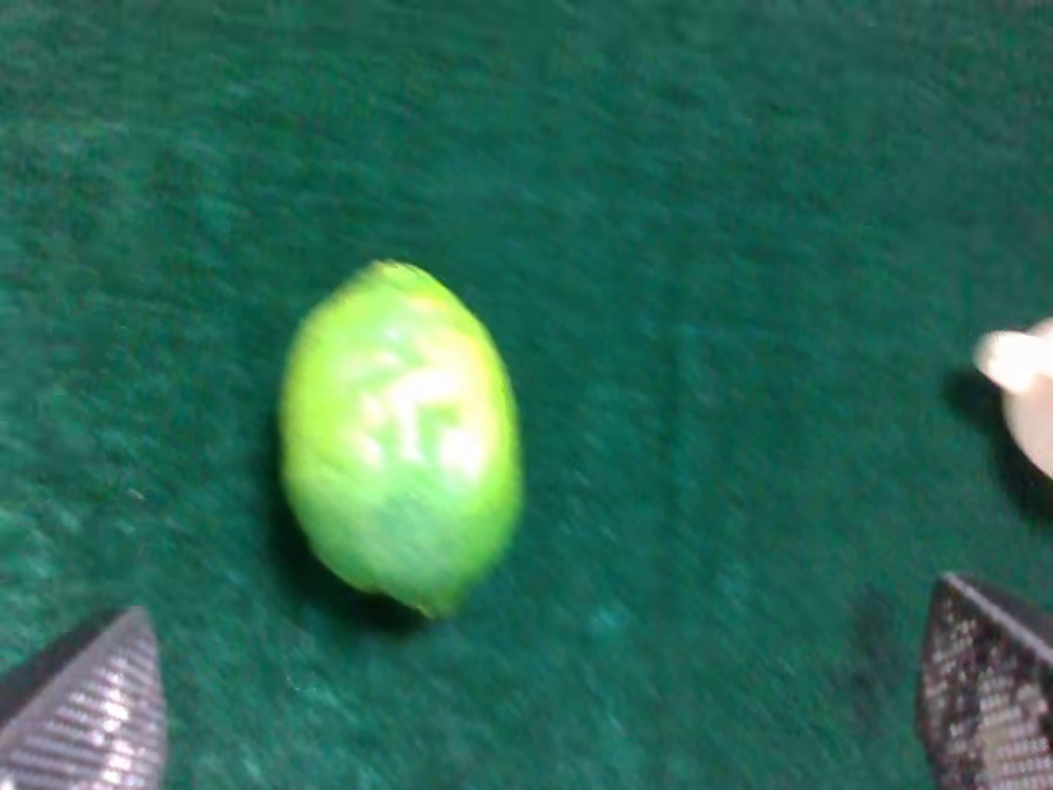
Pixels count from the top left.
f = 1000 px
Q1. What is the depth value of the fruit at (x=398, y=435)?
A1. Its depth is about 228 millimetres.

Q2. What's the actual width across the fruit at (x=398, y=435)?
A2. That'd be about 58 millimetres.

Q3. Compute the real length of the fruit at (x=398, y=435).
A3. That's around 84 millimetres.

